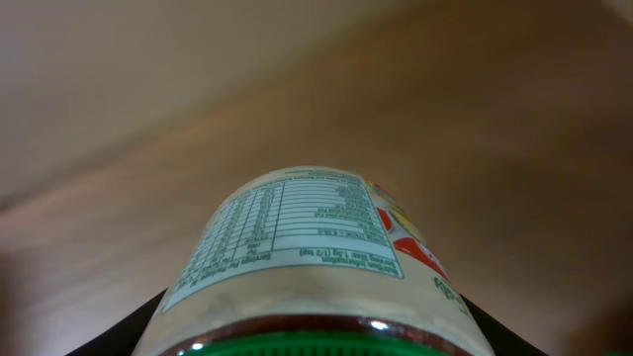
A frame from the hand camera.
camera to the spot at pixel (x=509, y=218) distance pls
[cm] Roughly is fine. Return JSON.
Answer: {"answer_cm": 28}
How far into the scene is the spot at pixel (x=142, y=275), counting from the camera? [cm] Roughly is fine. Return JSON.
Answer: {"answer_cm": 28}
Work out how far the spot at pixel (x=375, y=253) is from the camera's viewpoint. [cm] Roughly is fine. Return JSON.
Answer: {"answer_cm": 7}
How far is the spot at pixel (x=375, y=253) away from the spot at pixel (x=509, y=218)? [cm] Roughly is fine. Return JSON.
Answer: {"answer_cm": 27}
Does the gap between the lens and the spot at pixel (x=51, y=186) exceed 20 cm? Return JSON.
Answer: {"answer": true}
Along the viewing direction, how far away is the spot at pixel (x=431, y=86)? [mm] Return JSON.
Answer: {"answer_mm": 334}
